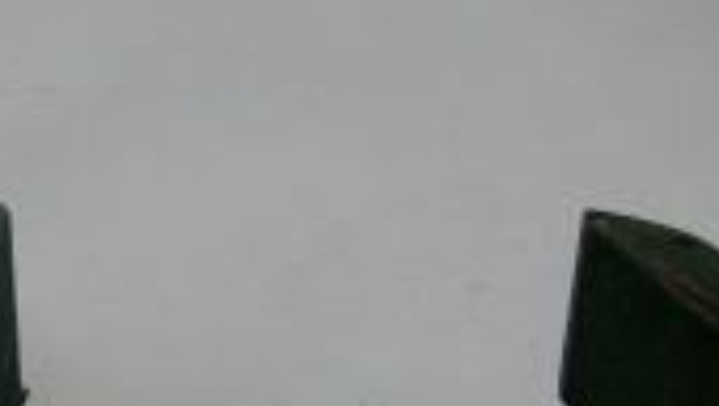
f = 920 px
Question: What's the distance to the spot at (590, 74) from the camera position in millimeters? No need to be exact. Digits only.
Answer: 350

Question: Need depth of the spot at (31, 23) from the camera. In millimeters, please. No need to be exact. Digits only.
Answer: 327

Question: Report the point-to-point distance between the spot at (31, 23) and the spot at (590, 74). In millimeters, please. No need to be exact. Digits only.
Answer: 205

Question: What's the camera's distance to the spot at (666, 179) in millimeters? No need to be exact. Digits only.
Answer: 310

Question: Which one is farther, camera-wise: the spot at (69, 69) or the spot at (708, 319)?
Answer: spot at (69, 69)

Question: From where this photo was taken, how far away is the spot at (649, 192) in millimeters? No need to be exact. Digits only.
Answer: 303

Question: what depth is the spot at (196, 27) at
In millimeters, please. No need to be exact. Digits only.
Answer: 340

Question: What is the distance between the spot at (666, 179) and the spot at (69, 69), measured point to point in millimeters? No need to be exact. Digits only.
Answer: 199

